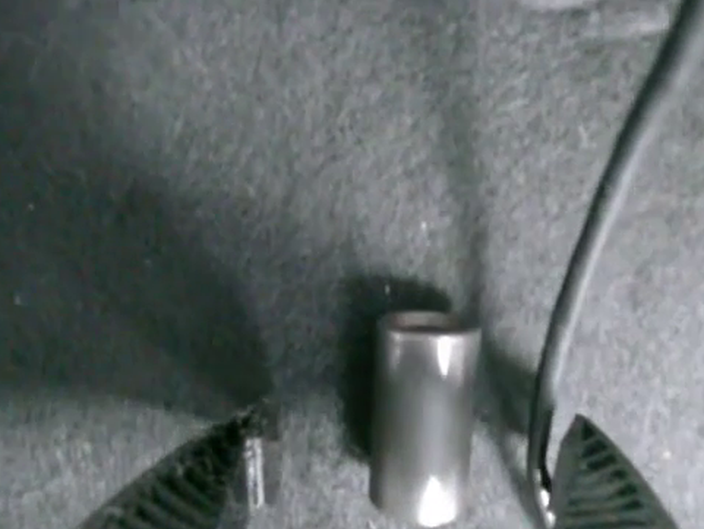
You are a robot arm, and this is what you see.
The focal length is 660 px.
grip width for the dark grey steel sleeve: 19 millimeters
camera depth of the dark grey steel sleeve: 118 millimeters
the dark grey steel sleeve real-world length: 39 millimeters
